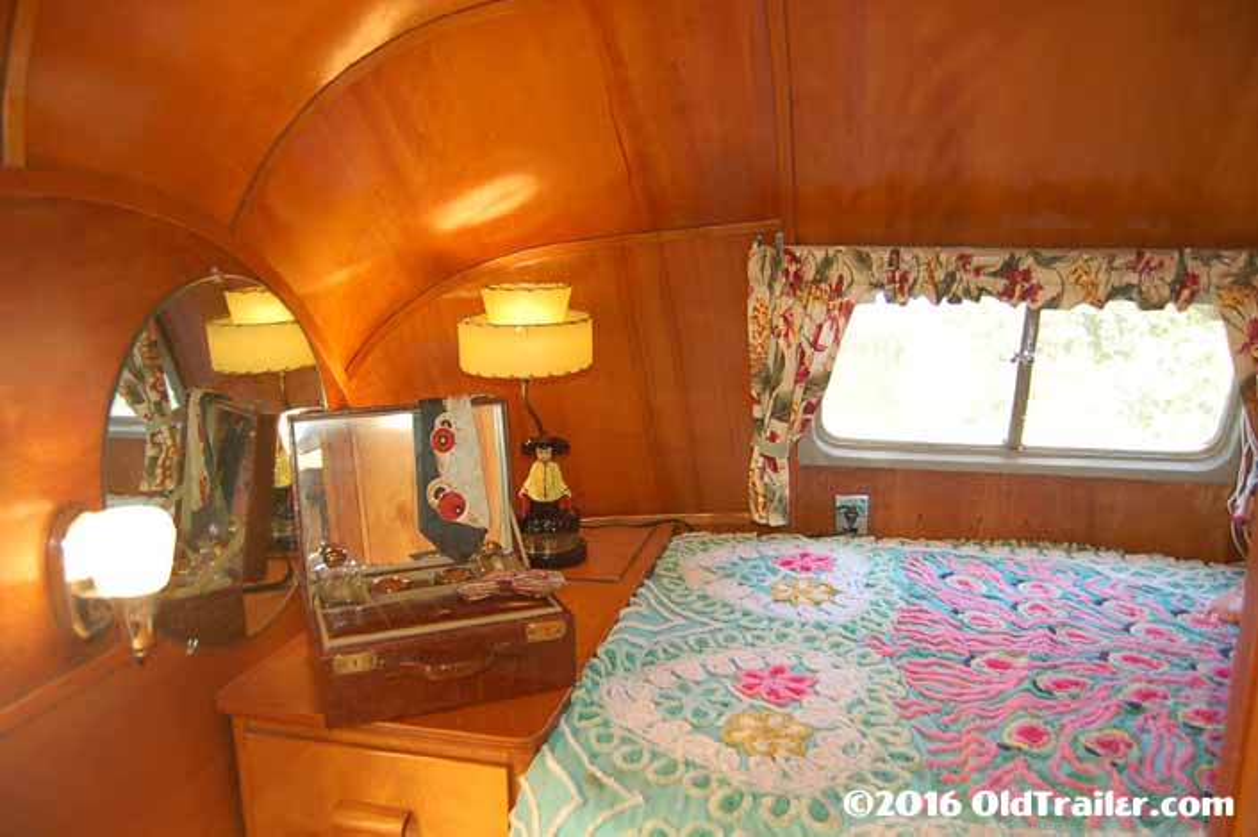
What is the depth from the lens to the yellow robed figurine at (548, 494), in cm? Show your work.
Opposite edges: (536, 437), (559, 568)
Real size parallel to the image plane: about 35.1 cm
Size in the image = sqrt((559 - 536)^2 + (568 - 437)^2) = 133 px
Focal length: about 910 px
Distance from the camera = focal length * real size / size in the image = 910 * 35.1 / 133 = 240.2 cm
